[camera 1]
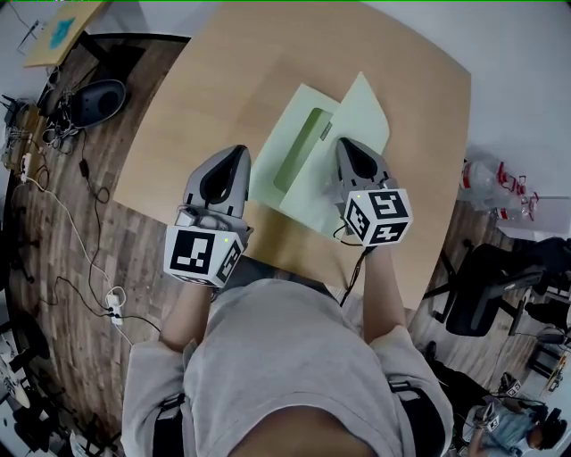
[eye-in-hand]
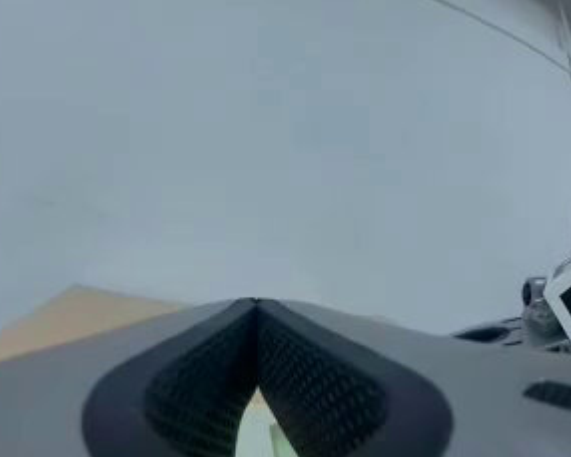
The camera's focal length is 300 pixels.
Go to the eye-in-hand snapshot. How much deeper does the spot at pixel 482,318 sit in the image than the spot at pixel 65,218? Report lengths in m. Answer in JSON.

{"estimate_m": 0.486}

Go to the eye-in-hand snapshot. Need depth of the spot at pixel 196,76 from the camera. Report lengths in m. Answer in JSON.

{"estimate_m": 0.858}

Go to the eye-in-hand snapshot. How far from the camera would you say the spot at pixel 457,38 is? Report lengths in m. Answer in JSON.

{"estimate_m": 1.155}

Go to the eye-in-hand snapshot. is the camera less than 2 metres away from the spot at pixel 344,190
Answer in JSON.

{"estimate": true}

